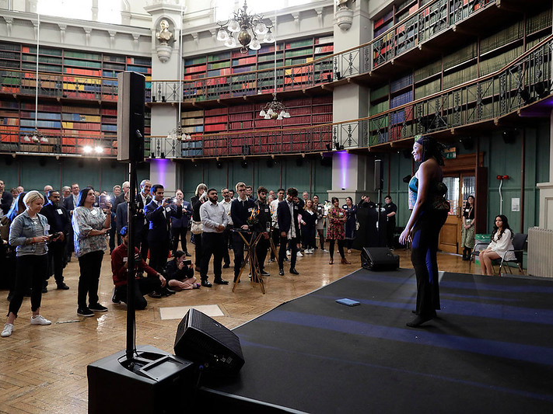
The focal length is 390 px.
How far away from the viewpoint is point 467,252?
783cm

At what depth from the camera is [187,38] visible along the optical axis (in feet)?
46.5

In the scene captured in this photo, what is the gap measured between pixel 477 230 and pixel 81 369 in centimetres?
744

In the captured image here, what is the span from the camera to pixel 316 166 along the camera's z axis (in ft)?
41.9

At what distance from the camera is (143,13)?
14467mm

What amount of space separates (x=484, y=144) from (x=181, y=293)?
6.74m

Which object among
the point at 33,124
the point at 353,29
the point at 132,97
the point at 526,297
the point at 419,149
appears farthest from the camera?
the point at 33,124

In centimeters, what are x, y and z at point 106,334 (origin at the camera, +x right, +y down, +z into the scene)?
(-145, 110, 338)

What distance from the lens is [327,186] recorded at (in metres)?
12.6

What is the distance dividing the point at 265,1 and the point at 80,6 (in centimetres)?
671

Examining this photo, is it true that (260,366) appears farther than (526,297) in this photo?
No

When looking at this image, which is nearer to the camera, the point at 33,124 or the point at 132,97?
the point at 132,97

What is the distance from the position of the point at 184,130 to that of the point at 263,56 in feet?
12.7

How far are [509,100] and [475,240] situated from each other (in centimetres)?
247

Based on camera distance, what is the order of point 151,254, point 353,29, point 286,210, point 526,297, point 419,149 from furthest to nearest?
point 353,29 → point 286,210 → point 151,254 → point 526,297 → point 419,149

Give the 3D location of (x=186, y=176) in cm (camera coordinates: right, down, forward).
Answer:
(-341, -115, 1484)

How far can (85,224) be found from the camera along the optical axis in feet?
12.7

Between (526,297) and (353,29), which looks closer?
(526,297)

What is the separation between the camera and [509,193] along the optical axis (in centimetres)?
741

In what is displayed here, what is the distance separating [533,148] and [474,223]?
1674 millimetres

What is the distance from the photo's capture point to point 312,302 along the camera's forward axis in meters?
3.41

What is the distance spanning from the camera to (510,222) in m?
7.35

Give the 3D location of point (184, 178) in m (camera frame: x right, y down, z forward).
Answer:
(-3.48, -1.09, 14.87)
